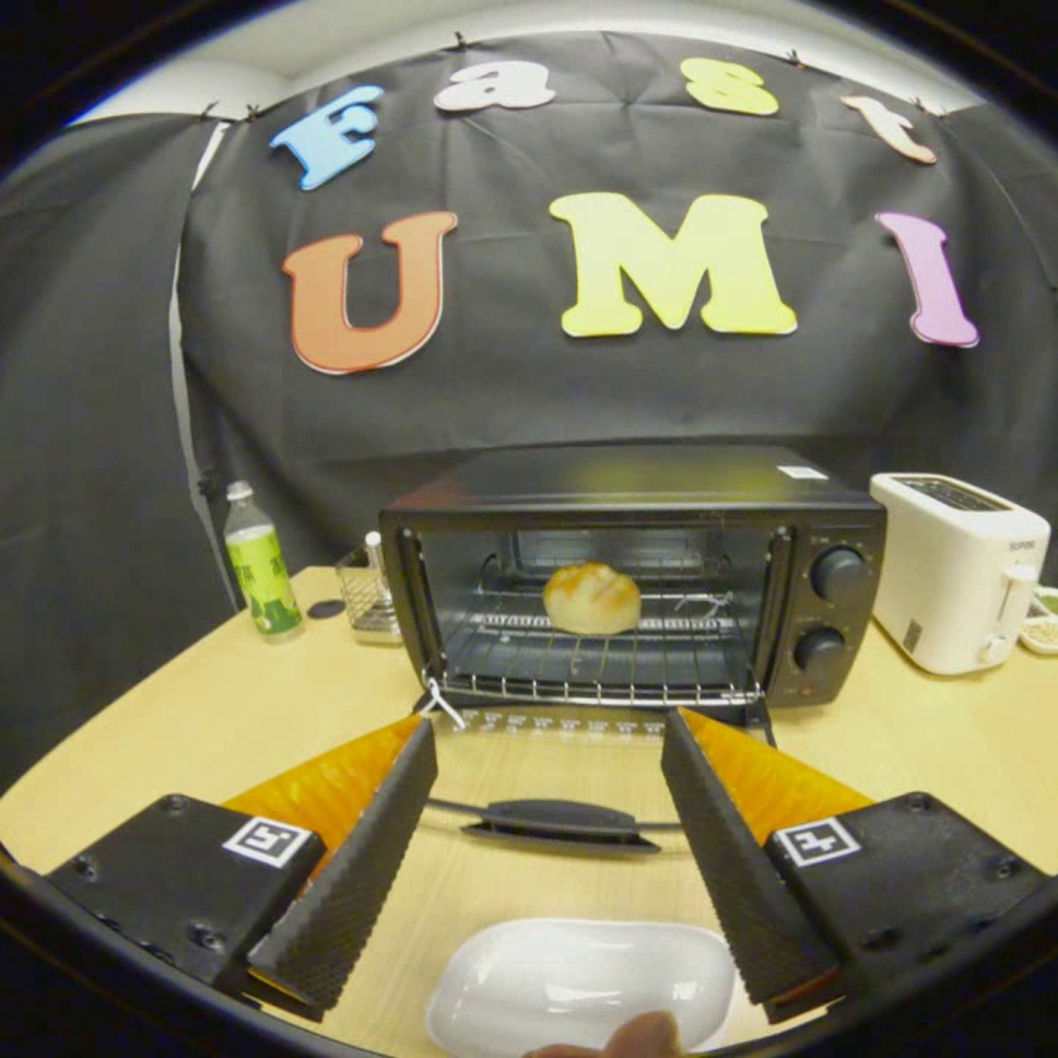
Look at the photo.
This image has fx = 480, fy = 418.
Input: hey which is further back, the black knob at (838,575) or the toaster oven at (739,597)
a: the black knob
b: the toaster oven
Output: b: the toaster oven
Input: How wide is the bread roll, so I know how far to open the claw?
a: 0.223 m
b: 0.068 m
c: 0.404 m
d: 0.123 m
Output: b: 0.068 m
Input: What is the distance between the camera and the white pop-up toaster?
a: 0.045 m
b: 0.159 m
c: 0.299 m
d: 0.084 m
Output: c: 0.299 m
